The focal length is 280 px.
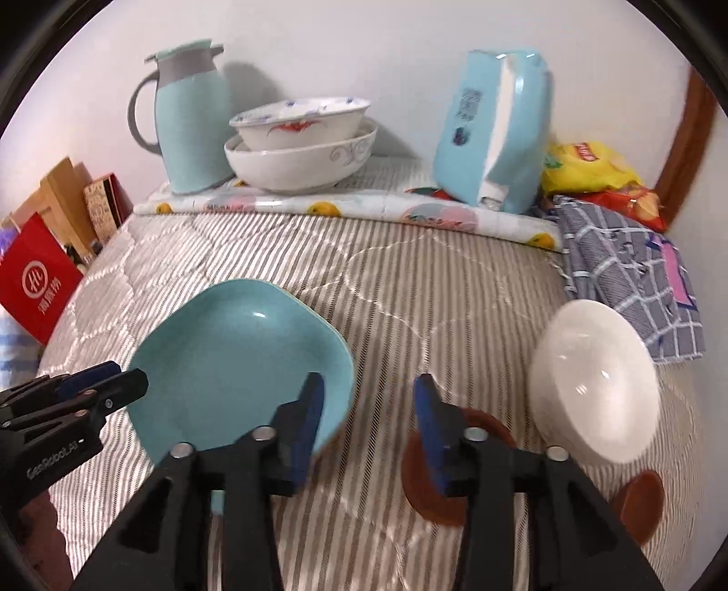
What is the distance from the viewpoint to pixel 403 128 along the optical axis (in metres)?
0.368

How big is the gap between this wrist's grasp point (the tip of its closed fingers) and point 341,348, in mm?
40

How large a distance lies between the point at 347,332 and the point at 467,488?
0.524 ft

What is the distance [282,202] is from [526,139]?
0.254 metres

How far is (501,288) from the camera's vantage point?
243 mm

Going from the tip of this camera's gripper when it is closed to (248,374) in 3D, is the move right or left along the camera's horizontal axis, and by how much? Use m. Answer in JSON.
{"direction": "left", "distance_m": 0.085}

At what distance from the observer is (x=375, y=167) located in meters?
0.367

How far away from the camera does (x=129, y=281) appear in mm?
241

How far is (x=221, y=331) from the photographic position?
0.189 metres

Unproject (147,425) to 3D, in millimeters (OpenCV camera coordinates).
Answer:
(-141, 74, 125)

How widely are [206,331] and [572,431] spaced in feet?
0.810

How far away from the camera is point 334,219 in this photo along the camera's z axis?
0.291 m

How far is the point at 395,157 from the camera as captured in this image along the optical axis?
1.298ft

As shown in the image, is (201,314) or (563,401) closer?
(563,401)

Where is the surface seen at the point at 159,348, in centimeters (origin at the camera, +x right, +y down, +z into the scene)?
(-15.1, 2.7, 15.9)

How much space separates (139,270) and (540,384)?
1.320 ft

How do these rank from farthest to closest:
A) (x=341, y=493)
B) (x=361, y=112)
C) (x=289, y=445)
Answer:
(x=361, y=112) → (x=341, y=493) → (x=289, y=445)

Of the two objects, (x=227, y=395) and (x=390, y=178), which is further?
(x=390, y=178)

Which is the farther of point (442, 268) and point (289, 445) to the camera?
point (442, 268)

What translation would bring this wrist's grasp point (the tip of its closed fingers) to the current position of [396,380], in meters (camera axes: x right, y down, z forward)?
(0.017, 0.013, 0.061)

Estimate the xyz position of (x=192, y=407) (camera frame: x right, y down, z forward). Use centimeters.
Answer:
(-12.3, 6.8, 15.8)

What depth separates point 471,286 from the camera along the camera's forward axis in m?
0.241

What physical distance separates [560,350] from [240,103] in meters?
0.541

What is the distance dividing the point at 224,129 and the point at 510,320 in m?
0.431

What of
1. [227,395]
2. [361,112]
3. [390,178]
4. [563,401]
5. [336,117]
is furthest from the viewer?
[390,178]

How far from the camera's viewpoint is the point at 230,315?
193 mm

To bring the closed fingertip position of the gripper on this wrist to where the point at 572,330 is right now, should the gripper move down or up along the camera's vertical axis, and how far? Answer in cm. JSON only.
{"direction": "up", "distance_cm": 2.1}
